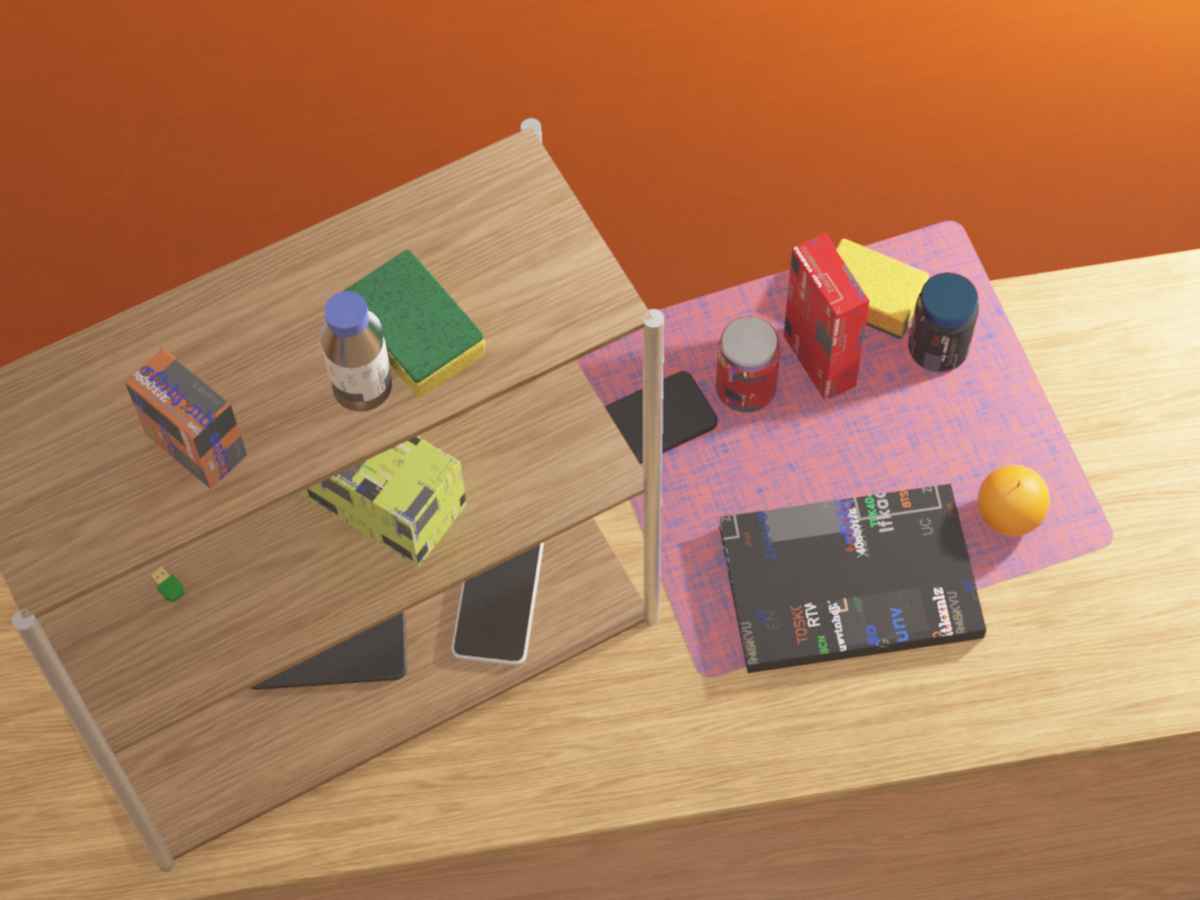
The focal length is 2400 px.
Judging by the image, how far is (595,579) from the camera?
2310 mm

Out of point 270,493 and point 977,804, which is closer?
point 270,493

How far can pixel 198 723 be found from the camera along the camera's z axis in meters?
2.250

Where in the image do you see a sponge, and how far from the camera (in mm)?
[419,323], 1761 mm

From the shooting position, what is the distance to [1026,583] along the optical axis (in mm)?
2309

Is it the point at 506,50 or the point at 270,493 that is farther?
the point at 506,50

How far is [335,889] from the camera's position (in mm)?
3002

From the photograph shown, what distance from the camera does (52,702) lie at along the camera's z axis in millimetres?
2270

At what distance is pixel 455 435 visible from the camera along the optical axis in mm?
2067

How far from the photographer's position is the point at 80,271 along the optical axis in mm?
2750

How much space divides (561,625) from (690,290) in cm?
82.7

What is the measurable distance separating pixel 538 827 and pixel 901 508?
18.45 inches

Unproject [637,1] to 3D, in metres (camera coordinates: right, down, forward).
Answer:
(0.039, -0.463, 2.478)

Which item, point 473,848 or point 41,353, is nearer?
point 41,353

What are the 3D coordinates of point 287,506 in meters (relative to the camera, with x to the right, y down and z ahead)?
(-0.265, 0.048, 2.039)

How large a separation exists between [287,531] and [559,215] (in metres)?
0.391

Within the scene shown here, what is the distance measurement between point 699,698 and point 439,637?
25.4 cm

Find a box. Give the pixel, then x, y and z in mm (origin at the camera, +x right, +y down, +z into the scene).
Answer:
(825, 316), at (214, -127, 2283)

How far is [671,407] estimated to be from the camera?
7.850ft
